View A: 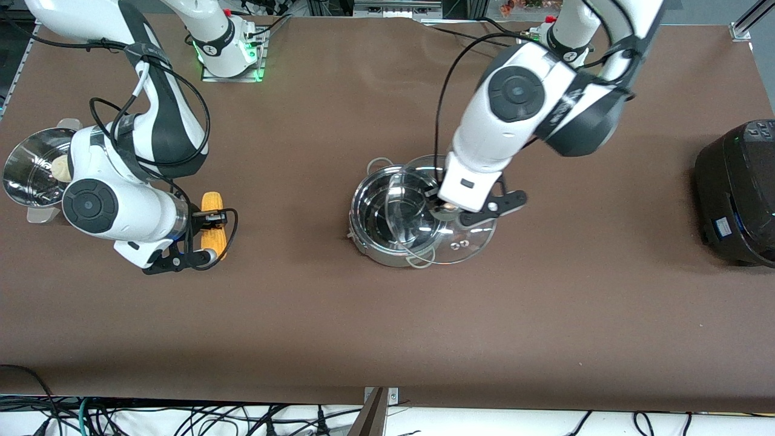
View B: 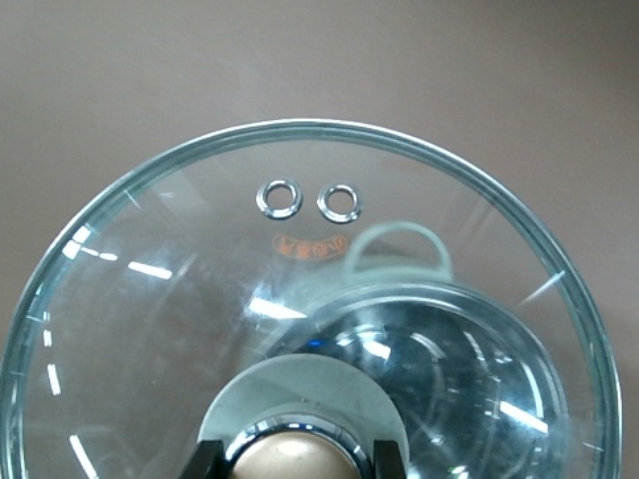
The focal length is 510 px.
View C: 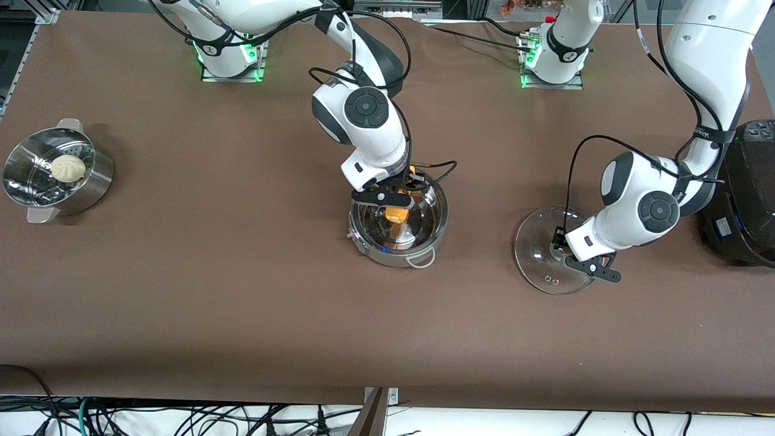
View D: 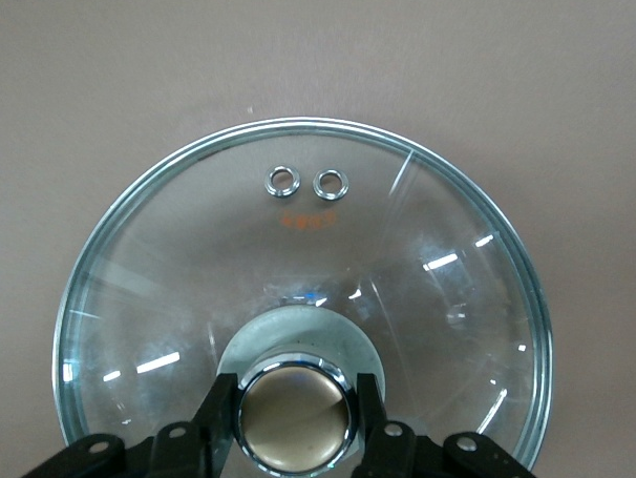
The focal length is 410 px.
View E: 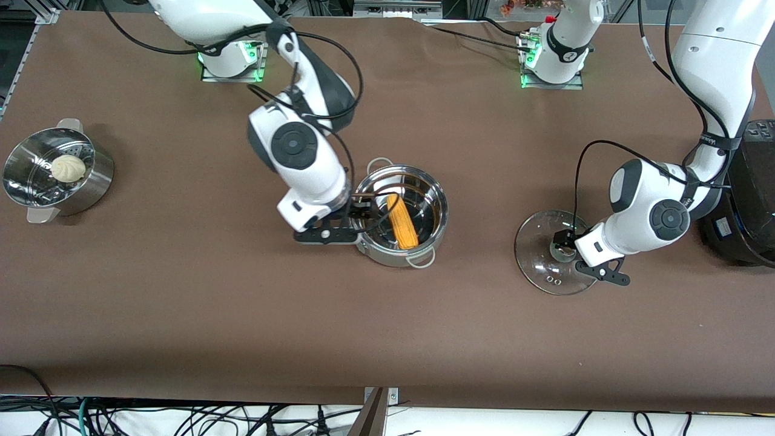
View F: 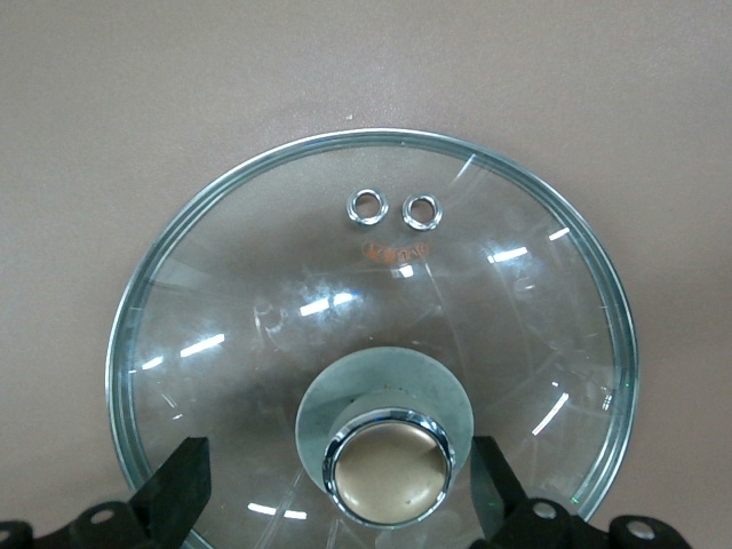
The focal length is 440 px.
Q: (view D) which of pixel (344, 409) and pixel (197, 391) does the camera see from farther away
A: pixel (197, 391)
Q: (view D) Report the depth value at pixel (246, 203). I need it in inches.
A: 8.2
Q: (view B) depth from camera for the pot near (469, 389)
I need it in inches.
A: 8.0
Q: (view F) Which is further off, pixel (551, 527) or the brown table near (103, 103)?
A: brown table near (103, 103)
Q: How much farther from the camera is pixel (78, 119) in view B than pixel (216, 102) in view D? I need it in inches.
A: 9.5
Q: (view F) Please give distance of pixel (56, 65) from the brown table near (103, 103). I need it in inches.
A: 0.9
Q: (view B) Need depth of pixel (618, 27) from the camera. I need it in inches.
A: 18.2
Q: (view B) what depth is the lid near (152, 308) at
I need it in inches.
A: 8.3
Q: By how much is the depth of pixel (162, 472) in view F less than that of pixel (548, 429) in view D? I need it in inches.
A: 4.2
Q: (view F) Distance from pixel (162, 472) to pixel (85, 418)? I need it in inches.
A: 4.2
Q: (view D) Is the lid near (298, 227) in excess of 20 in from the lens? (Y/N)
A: N.
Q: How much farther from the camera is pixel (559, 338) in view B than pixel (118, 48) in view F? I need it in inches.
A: 1.1
